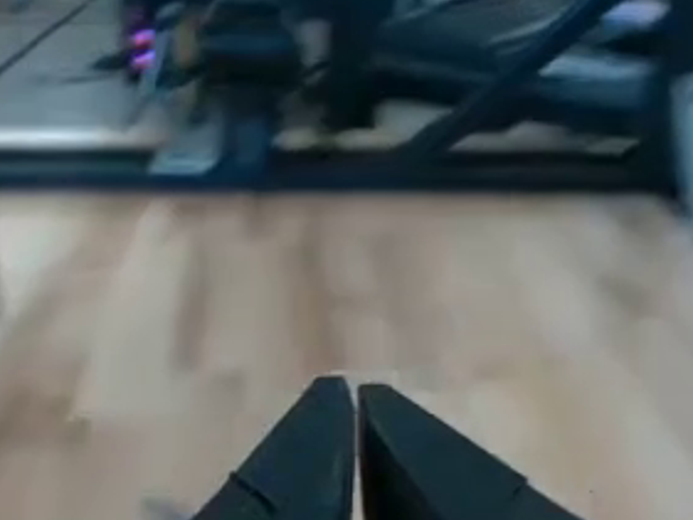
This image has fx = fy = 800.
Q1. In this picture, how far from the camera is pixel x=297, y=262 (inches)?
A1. 22.9

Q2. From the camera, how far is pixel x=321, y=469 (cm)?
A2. 7.7

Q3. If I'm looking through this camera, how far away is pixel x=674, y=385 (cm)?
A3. 46.4

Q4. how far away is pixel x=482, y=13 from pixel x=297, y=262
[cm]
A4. 61.0

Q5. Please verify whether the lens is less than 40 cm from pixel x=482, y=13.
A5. nope

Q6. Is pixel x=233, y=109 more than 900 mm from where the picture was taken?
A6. nope

